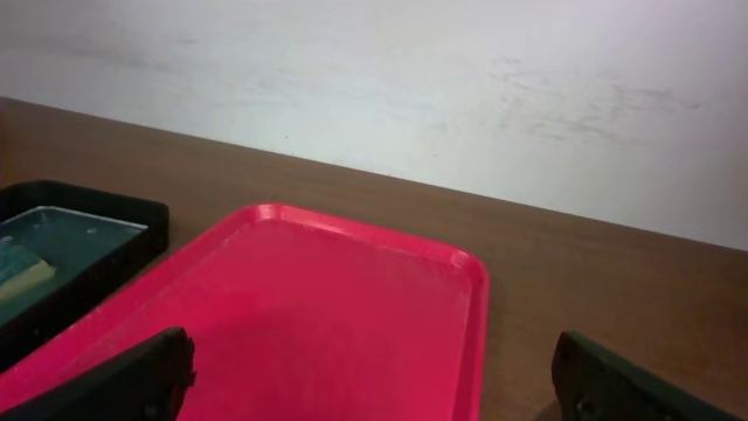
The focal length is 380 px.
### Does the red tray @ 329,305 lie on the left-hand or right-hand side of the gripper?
left

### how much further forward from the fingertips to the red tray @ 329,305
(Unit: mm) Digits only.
210

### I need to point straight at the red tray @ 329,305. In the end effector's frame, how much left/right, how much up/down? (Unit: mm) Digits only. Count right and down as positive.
(-40, 156)

